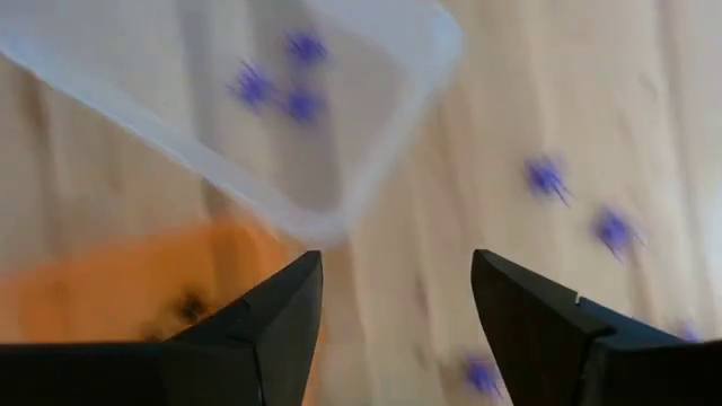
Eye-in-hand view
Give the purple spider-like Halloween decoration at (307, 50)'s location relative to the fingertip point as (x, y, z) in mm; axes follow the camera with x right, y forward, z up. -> (-49, 121, 115)
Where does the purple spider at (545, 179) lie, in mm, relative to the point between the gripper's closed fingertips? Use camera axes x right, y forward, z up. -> (105, 128, 33)
